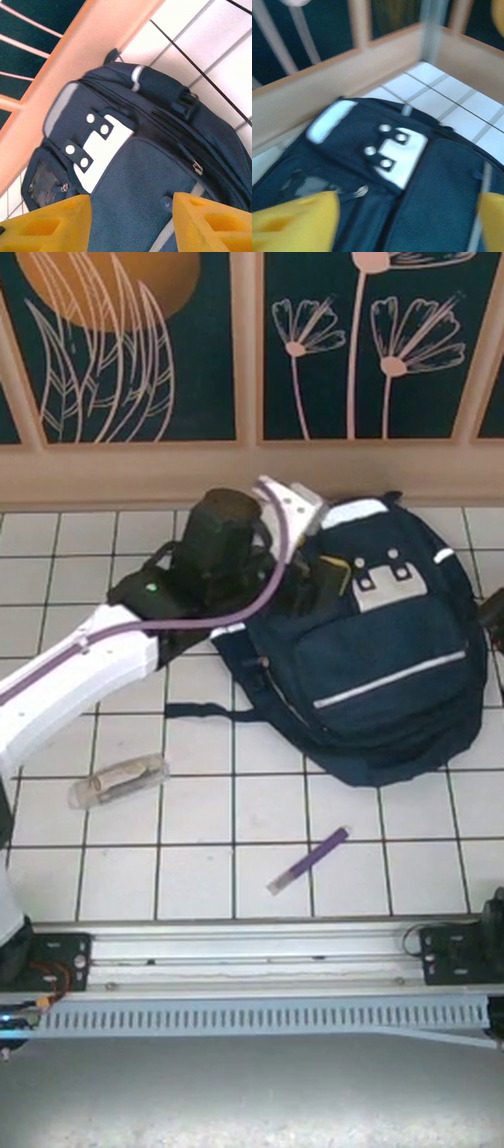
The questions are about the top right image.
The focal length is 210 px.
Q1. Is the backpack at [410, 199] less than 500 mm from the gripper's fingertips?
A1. yes

